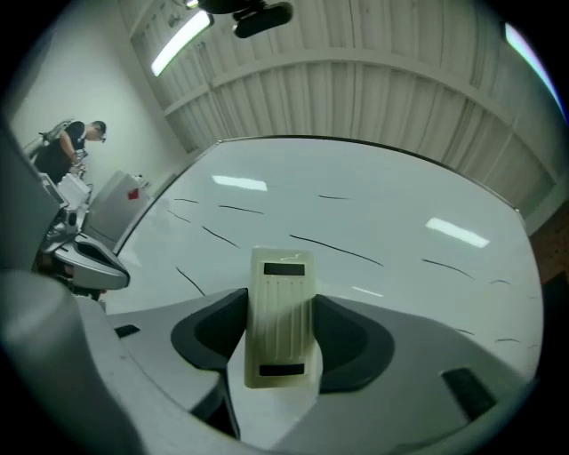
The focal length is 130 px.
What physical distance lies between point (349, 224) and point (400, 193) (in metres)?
0.125

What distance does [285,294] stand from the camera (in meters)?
0.101

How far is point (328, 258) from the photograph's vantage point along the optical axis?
0.515ft

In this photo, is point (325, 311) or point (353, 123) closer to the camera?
point (325, 311)

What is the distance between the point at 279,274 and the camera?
10.5 cm

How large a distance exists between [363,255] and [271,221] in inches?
5.49

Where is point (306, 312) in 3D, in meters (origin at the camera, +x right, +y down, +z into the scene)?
(0.016, 0.071, 0.097)

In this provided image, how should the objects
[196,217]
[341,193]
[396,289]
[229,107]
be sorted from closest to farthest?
[396,289] → [341,193] → [196,217] → [229,107]

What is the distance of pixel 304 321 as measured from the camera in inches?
3.75

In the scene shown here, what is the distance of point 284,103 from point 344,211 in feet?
6.130

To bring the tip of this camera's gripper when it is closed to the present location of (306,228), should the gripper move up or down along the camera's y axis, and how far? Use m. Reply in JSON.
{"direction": "up", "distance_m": 0.048}

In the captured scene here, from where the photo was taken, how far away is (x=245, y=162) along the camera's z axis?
0.376 metres

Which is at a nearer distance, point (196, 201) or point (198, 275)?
point (198, 275)

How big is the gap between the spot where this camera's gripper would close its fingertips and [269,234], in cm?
10.1

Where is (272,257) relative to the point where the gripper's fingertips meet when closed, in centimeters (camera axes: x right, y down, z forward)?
(-0.4, -2.7, 0.3)

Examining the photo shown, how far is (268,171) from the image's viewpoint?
314mm

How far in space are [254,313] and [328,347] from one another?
6.1 centimetres

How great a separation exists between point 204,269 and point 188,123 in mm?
3098

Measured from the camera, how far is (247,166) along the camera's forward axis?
13.91 inches

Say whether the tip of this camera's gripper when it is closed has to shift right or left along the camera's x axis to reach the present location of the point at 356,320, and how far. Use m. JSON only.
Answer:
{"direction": "right", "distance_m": 0.044}

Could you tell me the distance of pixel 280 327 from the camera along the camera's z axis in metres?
0.093

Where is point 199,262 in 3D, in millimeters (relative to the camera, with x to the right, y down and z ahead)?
(-141, 61, 193)

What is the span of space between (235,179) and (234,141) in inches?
12.99

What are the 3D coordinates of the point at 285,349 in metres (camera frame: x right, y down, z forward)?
(0.000, 0.101, 0.086)

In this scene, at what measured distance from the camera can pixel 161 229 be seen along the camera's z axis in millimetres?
271

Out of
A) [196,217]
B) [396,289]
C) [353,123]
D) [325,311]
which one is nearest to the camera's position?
[325,311]

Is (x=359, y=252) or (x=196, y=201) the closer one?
(x=359, y=252)
